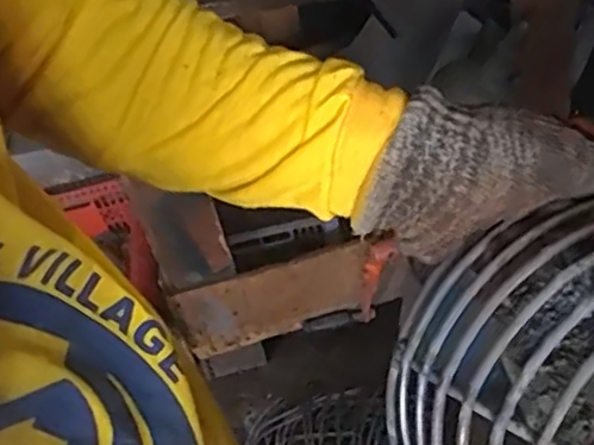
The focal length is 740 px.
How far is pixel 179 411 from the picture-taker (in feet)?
0.97

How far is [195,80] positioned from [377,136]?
9.2cm

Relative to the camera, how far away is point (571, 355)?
377 millimetres

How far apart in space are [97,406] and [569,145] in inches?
9.15

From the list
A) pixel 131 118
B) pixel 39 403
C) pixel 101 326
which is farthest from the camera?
pixel 131 118

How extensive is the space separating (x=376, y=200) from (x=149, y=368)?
0.13 metres

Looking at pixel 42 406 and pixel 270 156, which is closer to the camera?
pixel 42 406

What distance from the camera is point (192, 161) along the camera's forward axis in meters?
0.39

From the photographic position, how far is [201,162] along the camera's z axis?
384 millimetres

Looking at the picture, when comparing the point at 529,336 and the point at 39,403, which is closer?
the point at 39,403

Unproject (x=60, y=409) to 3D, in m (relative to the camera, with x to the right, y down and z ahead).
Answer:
(-0.081, 0.065, 0.261)

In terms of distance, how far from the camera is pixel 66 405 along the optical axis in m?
0.26

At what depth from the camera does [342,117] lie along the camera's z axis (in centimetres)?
35.1

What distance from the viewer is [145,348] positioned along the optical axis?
0.982 feet

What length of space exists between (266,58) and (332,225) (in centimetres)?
104.3

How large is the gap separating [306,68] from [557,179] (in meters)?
0.13

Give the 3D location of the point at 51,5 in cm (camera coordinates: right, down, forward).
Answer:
(-10.7, -9.6, 35.4)

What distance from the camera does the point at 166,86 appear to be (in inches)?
14.64

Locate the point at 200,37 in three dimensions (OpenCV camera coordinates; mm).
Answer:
(-45, -89, 374)

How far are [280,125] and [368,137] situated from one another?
0.144 ft

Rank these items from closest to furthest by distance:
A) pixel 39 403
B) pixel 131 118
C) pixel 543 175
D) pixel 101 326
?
pixel 39 403, pixel 101 326, pixel 543 175, pixel 131 118

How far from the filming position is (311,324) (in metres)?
1.44

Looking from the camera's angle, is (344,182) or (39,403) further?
(344,182)
